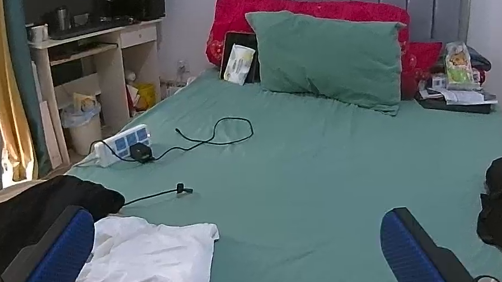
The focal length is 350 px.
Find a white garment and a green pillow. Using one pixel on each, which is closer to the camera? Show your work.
White garment: pixel (145, 269), depth ~ 53.4 cm
Green pillow: pixel (347, 62), depth ~ 132.1 cm
Compare the depths: 53.4 < 132.1
Answer: white garment
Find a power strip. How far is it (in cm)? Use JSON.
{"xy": [136, 135], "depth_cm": 101.5}
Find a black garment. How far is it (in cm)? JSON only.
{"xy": [15, 223], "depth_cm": 55.6}
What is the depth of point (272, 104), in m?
1.364
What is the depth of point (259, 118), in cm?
124.5
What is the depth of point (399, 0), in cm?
173.2
